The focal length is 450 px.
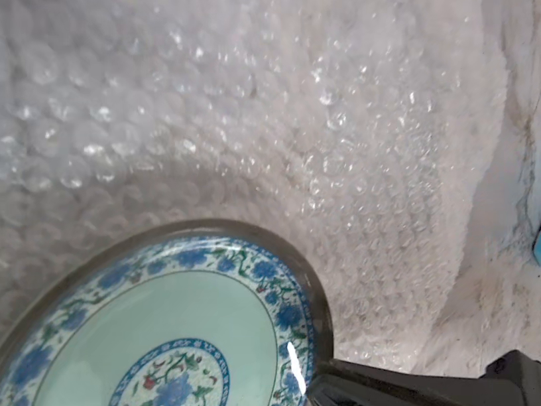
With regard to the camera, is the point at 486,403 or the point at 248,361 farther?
the point at 248,361

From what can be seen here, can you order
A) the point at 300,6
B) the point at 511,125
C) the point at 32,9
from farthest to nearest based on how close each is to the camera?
the point at 511,125 → the point at 300,6 → the point at 32,9

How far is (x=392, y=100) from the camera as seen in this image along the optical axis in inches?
8.82

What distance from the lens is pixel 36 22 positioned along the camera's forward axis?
12.5cm

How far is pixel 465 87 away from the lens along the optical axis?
26.1 cm

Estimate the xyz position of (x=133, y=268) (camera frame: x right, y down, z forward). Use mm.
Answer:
(-44, 21, 144)

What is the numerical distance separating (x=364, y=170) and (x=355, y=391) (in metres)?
0.10

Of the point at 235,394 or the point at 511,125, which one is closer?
the point at 235,394

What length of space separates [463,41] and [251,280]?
17.3 centimetres

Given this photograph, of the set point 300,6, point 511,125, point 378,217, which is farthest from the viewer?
point 511,125

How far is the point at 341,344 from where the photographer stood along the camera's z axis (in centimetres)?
23.8

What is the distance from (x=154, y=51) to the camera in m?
0.15

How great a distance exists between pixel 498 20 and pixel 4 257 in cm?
27.3

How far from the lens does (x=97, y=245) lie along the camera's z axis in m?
0.14

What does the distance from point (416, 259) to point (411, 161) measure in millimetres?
59

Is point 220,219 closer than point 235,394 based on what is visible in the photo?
Yes

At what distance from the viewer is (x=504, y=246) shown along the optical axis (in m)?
0.35

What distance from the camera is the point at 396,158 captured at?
0.23 m

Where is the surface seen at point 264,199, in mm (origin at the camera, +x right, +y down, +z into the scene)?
(-2, 0, 185)

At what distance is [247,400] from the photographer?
0.616ft

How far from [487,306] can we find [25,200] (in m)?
0.34

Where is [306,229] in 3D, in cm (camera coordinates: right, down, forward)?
(1.7, 1.3, 20.3)

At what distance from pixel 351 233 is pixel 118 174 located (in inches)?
4.74
